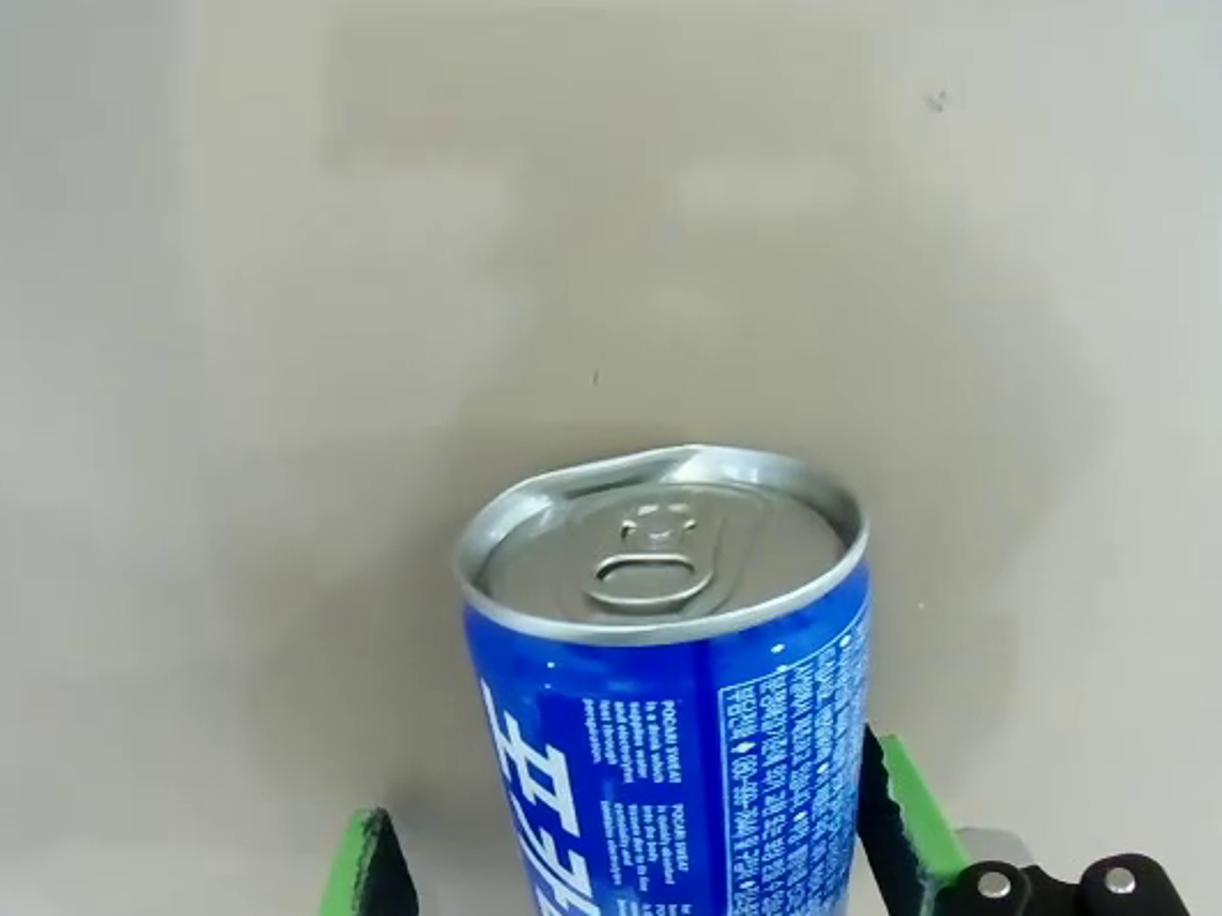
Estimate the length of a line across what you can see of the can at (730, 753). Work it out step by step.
Actual span ≈ 4.6 cm
Endpoints: (500, 769), (860, 745)
Span in pixels = √((860 - 500)² + (769 - 745)²) = 361 px
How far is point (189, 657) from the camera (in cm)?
13.4
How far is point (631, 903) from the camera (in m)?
0.100
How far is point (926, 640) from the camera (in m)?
0.143
